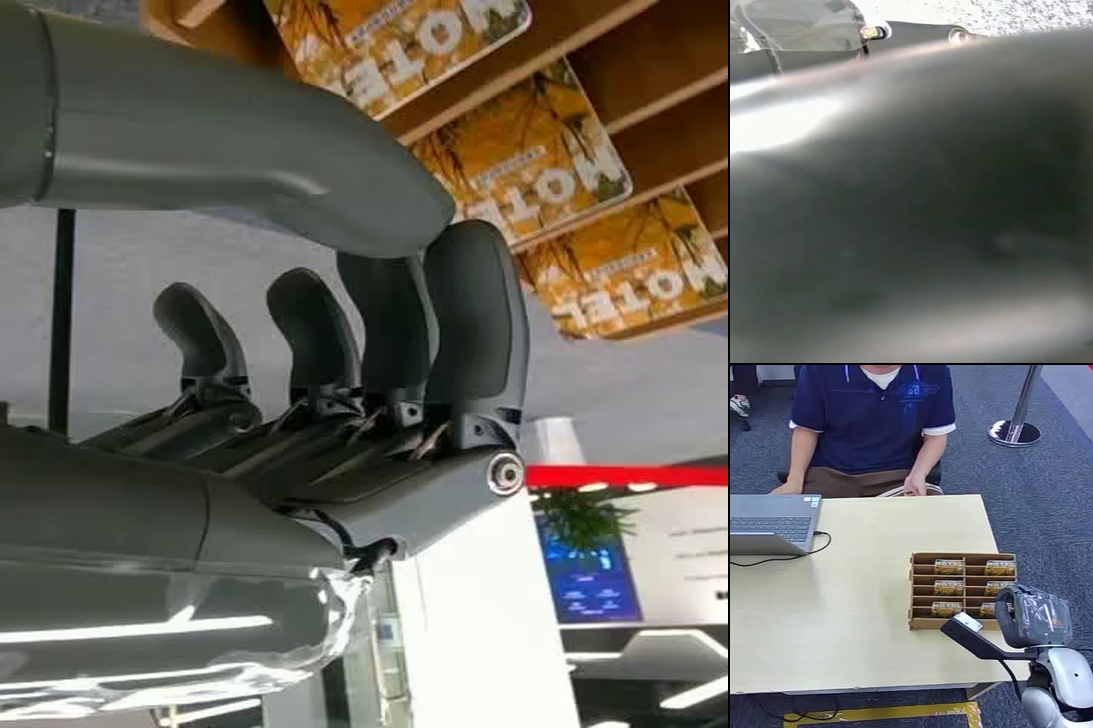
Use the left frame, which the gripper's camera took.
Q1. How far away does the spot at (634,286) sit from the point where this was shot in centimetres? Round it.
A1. From where the picture was taken, the spot at (634,286) is about 22 centimeters away.

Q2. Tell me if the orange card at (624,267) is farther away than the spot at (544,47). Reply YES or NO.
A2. YES

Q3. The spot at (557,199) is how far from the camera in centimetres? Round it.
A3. The camera's distance to the spot at (557,199) comes out to 19 centimeters.

